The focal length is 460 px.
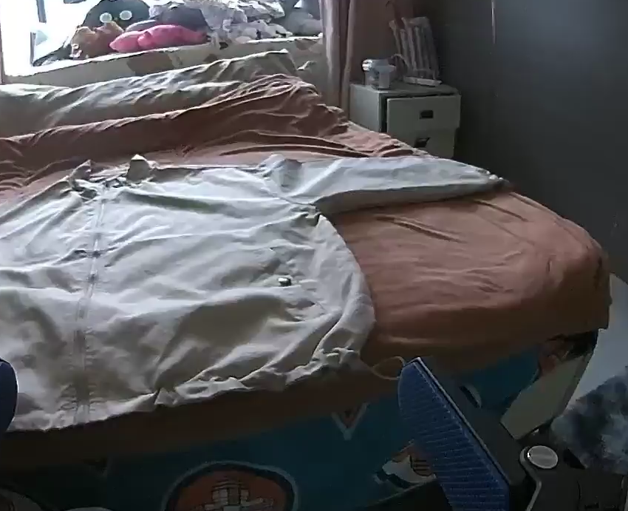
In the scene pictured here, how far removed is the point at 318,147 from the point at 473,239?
1.843 feet

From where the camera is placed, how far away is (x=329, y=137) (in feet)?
3.855

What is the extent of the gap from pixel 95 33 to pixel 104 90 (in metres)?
0.936

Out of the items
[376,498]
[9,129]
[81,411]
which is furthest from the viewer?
[9,129]

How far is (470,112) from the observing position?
1982mm

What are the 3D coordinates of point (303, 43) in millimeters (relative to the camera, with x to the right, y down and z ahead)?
(-18, -1020, 2115)

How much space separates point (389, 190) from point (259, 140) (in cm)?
52.7

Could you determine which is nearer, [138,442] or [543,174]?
[138,442]

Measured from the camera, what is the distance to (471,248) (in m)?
0.645

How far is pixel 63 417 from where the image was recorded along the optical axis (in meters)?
0.333

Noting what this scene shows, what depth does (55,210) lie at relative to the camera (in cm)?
78.1

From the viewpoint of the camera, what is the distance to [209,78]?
4.851ft

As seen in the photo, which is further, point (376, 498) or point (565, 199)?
point (565, 199)

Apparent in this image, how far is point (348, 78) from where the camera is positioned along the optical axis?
2.073 m

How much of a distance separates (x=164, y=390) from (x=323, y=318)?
0.166 metres

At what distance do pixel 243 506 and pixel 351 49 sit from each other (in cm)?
198.1

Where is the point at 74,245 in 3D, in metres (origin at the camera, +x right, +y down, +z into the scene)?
(-0.357, -0.013, 0.640)

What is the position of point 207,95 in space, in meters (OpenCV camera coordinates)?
(-0.331, -0.513, 1.415)

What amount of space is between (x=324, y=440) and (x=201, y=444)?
5.13 inches

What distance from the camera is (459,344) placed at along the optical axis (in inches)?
19.41

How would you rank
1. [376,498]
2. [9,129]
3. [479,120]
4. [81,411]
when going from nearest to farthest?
[81,411]
[376,498]
[9,129]
[479,120]

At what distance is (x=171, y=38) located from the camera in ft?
6.429

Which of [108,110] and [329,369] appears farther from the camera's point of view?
[108,110]
